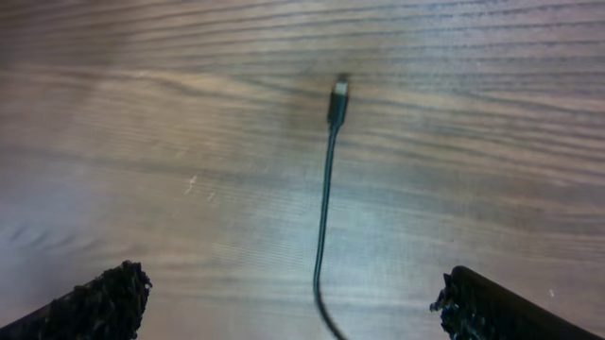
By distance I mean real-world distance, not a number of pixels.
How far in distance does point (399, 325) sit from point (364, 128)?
0.581 feet

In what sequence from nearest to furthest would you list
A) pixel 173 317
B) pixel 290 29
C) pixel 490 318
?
pixel 490 318
pixel 290 29
pixel 173 317

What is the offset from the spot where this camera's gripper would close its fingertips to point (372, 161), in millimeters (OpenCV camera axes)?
(51, -40, 119)

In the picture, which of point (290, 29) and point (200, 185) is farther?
point (200, 185)

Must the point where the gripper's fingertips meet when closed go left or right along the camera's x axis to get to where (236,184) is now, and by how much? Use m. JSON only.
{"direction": "left", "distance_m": 0.050}

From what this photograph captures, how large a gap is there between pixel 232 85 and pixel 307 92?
0.054m

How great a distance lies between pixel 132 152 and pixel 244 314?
18.2cm

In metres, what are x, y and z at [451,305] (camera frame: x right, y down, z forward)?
(0.047, 0.042, 0.094)

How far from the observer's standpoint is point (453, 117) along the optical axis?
193 millimetres

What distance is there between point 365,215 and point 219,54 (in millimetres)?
155

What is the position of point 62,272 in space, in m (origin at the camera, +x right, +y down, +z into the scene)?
(-0.256, 0.112, 0.327)

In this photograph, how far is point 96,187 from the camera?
10.76 inches

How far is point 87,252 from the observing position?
0.308m

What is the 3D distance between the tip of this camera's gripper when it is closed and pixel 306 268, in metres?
0.173

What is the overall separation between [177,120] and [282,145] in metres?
0.083

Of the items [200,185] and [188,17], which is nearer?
[188,17]

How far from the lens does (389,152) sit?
0.685 feet

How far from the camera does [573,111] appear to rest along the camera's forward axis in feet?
0.584

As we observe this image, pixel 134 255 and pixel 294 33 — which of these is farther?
pixel 134 255

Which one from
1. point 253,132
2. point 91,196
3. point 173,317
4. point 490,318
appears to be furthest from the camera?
point 173,317

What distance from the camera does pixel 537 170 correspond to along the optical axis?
0.636 feet

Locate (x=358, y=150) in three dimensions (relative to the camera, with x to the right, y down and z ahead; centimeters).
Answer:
(4.1, -1.3, 21.3)

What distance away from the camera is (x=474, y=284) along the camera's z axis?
0.082m

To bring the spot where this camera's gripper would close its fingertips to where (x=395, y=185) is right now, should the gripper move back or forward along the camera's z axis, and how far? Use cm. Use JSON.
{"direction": "forward", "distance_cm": 12.2}

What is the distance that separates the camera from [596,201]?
0.636ft

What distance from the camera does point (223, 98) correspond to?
0.219m

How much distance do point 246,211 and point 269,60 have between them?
11.9 cm
